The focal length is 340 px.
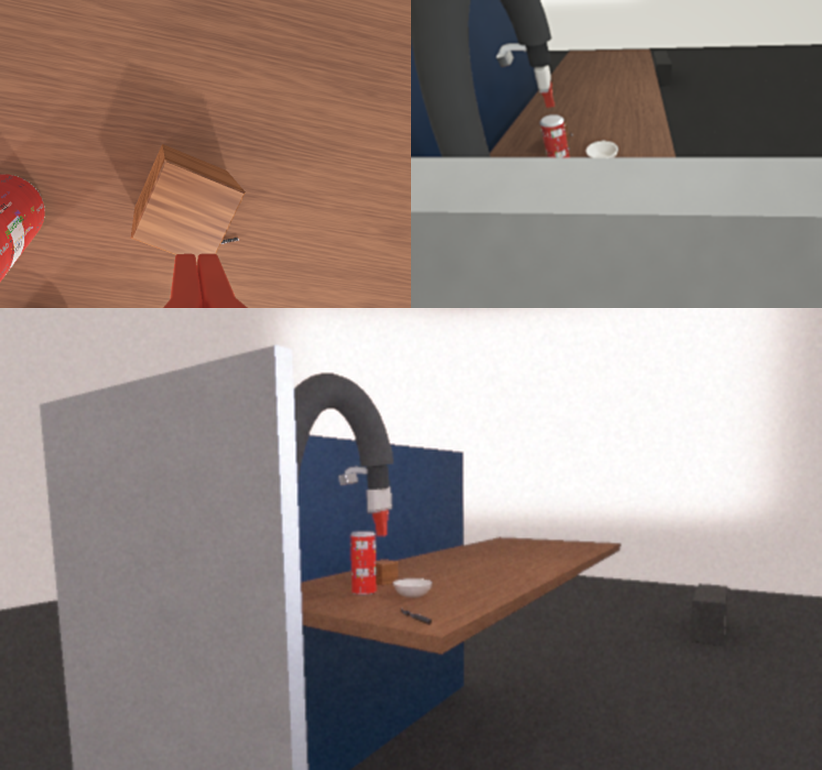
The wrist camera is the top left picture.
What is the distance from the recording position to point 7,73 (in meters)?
0.213

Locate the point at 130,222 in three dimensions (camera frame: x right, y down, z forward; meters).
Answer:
(-0.056, 0.051, 0.248)

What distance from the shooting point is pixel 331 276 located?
11.16 inches

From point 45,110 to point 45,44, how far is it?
1.72 inches

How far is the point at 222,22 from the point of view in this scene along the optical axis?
22.9 cm

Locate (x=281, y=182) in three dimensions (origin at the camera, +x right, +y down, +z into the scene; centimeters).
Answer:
(5.6, 2.1, 26.0)

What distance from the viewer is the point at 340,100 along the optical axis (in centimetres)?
25.4

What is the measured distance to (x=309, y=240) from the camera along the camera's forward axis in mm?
274

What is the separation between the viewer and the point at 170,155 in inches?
8.21

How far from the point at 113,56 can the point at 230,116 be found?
91 mm

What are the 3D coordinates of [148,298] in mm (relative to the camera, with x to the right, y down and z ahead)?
(-45, 112, 263)

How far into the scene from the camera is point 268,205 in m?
0.262

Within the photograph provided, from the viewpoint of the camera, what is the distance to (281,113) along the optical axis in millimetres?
249

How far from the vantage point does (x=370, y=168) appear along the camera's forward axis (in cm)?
26.9
